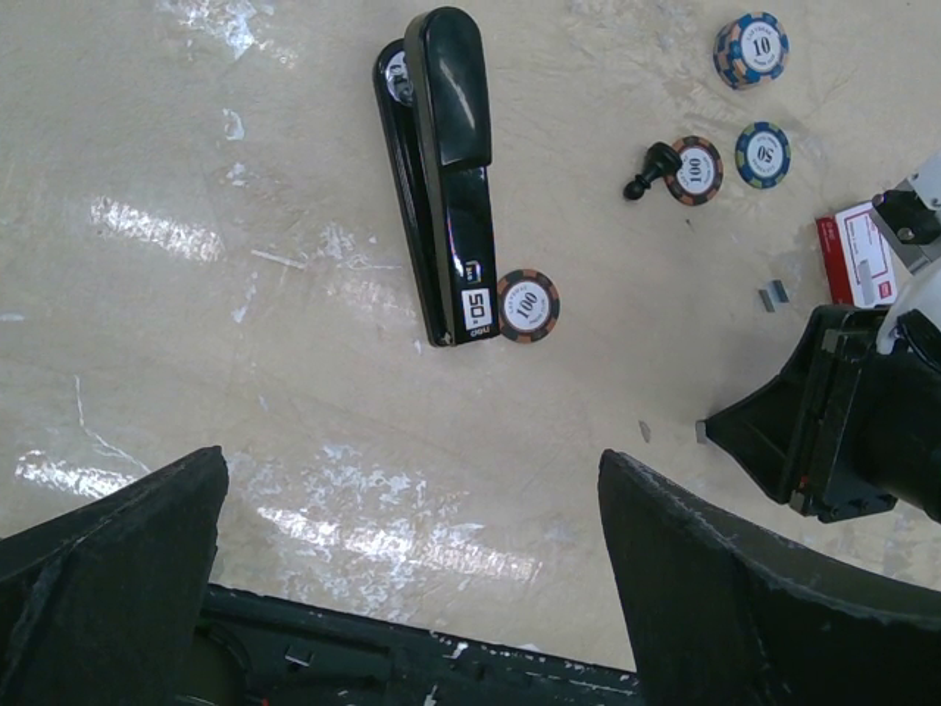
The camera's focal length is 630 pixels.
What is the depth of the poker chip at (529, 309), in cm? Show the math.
Physical size ≈ 4.0 cm
Edges: (526, 269), (532, 342)
Size in pixels = √((532 − 526)² + (342 − 269)²) = 73 px
Depth = focal length × physical size / size in pixels = 630 × 4.0 / 73 = 34.5 cm
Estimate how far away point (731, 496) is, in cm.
39.5
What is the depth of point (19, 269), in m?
0.27
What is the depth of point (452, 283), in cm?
28.8
